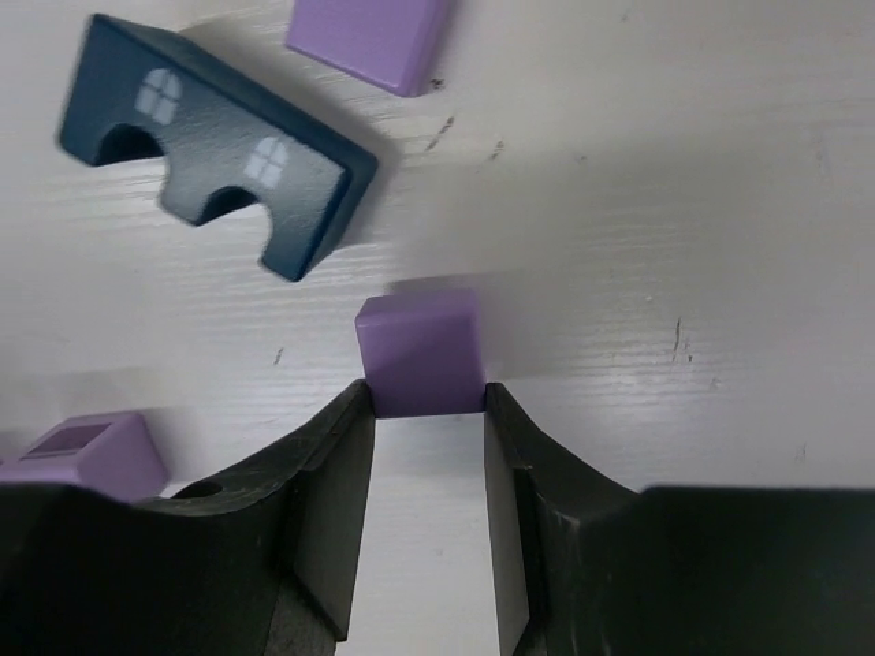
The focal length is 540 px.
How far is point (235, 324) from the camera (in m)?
0.159
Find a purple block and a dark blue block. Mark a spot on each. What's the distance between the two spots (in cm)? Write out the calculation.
Purple block: pixel (417, 338), depth ≈ 12.9 cm
Dark blue block: pixel (151, 96), depth ≈ 10.8 cm
Gap in the image plane ≈ 7.3 cm
Depth gap = 12.9 - 10.8 = 2.1 cm
Distance = √(gap in the image plane² + depth gap²) = √(7.3² + 2.1²) = 7.6 cm
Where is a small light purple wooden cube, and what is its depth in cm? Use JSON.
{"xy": [104, 454], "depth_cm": 15.6}
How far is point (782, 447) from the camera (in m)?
0.160
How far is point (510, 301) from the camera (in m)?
0.150
